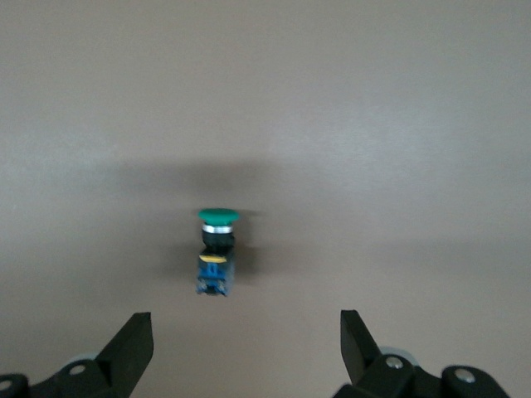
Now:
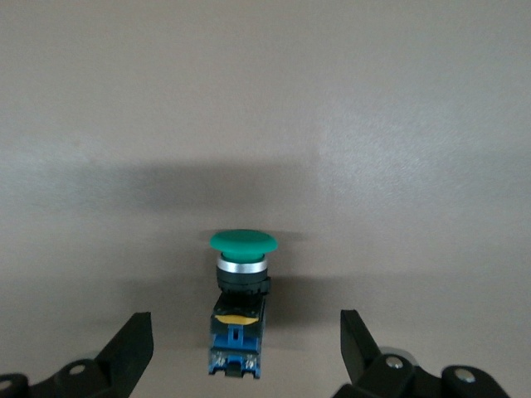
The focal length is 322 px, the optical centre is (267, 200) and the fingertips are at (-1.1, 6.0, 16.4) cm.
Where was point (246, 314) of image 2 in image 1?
[219, 257]
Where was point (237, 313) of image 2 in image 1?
[213, 256]
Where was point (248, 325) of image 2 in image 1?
[219, 263]
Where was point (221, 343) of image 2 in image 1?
[203, 274]
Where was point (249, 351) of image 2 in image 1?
[220, 279]
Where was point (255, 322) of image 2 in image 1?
[224, 262]
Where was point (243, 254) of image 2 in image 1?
[218, 221]
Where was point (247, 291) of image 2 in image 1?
[220, 244]
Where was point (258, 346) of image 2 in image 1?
[226, 276]
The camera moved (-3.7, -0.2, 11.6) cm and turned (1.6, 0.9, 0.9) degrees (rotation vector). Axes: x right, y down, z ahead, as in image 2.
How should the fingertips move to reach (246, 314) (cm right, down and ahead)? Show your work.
In image 1: (219, 257)
Lens distortion: small
Without the rotation = (219, 257) rotated by (-1.6, -0.9, -0.9) degrees = (215, 267)
Parallax in y = 267 − 314 = -47 px
Pixels from centre = 267 − 200 = 67 px
Depth = (focal length × move down − pixels from centre × move ahead) / parallax = (322 × (-0.2) − 67 × 11.6) / (-47) = (-64.4 − 777.2) / (-47) = -841.6 / (-47) = 17.9 cm
Right of the camera = (x − centre x) × depth / focal length = (246 − 267) × 17.9 / 322 = -1.2 cm
Down from the camera = (y − centre y) × depth / focal length = (314 − 200) × 17.9 / 322 = 6.3 cm
From the fingertips = (right, down, depth) − fingertips = (-1.2, 6.3, 17.9) − (-1.1, 6.0, 16.4) = (-0.1, 0.3, 1.5) cm
Would closing now pinch that exact spot? maybe
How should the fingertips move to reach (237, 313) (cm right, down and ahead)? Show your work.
In image 1: (213, 256)
Lens distortion: small
Without the rotation = (213, 256) rotated by (-1.6, -0.9, -0.9) degrees = (208, 266)
Parallax in y = 266 − 313 = -47 px
Pixels from centre = 266 − 200 = 66 px
Depth = (focal length × move down − pixels from centre × move ahead) / parallax = (322 × (-0.2) − 66 × 11.6) / (-47) = (-64.4 − 765.6) / (-47) = -830 / (-47) = 17.7 cm
Right of the camera = (x − centre x) × depth / focal length = (237 − 267) × 17.7 / 322 = -1.6 cm
Down from the camera = (y − centre y) × depth / focal length = (313 − 200) × 17.7 / 322 = 6.2 cm
From the fingertips = (right, down, depth) − fingertips = (-1.6, 6.2, 17.7) − (-1.1, 6.0, 16.4) = (-0.5, 0.2, 1.3) cm
Would closing now pinch that exact spot? maybe
